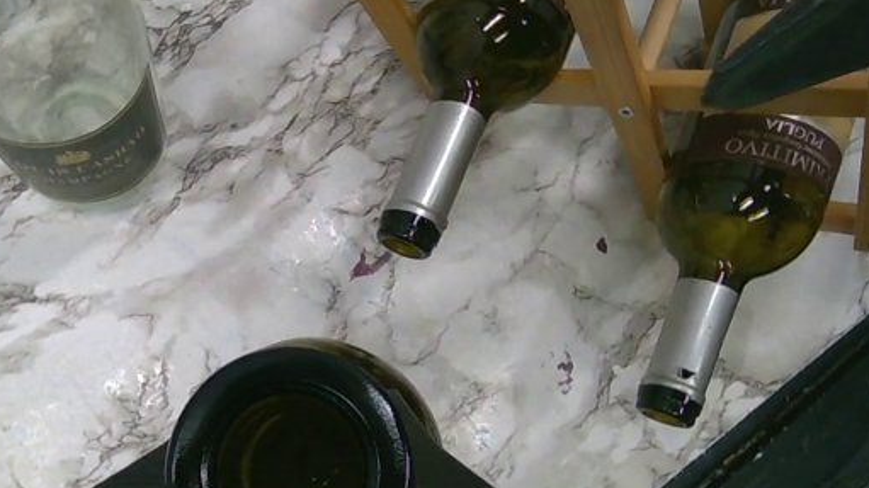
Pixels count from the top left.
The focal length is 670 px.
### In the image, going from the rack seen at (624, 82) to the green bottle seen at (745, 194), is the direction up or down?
down

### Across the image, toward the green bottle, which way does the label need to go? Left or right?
right

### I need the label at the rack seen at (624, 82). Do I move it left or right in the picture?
right

